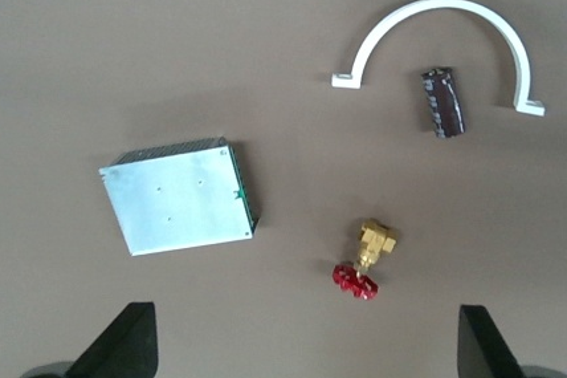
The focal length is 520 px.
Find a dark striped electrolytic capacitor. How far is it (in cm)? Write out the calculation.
Pixel: (439, 85)
Edge pixels: (434, 68), (452, 136)
Size in pixels = √((452 - 434)² + (136 - 68)²) = 70 px
Actual size ≈ 6.5 cm
Depth = focal length · actual size / size in pixels = 520 · 6.5 / 70 = 48.3 cm
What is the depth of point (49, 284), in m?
0.578
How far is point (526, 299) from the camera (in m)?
0.568
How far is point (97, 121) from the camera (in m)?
0.512
